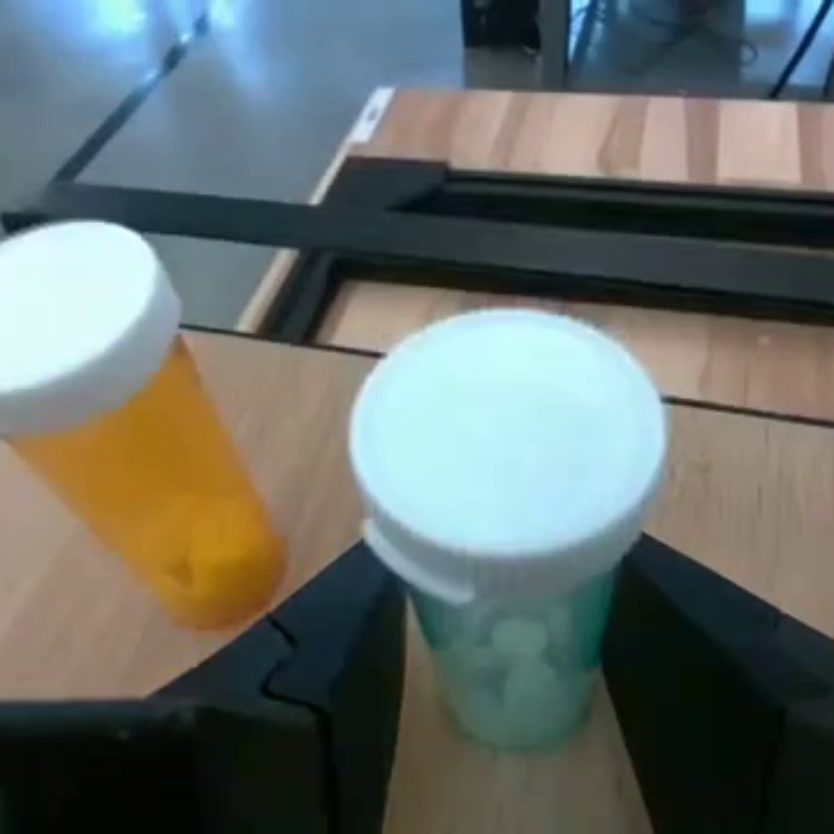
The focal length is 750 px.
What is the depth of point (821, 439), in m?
0.125
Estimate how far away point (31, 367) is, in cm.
6.9
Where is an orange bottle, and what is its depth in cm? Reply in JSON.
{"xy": [107, 418], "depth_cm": 7.6}
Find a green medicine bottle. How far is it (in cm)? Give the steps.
Pixel: (503, 501)
Opposite edges: (355, 476), (620, 559)
Span in pixels = √((620 − 355)² + (559 − 476)²) = 278 px
Actual span ≈ 2.2 cm
Distance = focal length × actual span ÷ span in pixels = 750 × 2.2 ÷ 278 = 5.9 cm
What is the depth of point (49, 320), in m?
0.072
